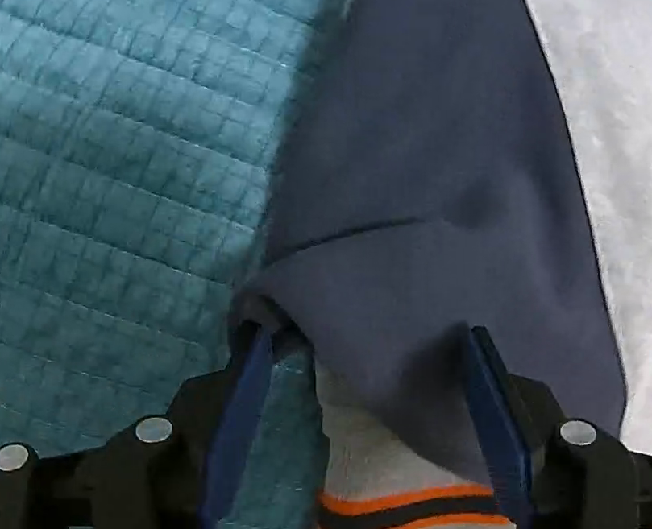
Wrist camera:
Input: Check the photo: how much farther is the teal quilted bedspread located at x=42, y=175 than the point at x=158, y=426?
Output: 6.1cm
Input: What's the distance between the point at x=465, y=493 and the teal quilted bedspread located at x=42, y=175?
Output: 16.5cm
Input: Tell me the distance from the viewpoint to the point at x=234, y=265.
Output: 15.9cm
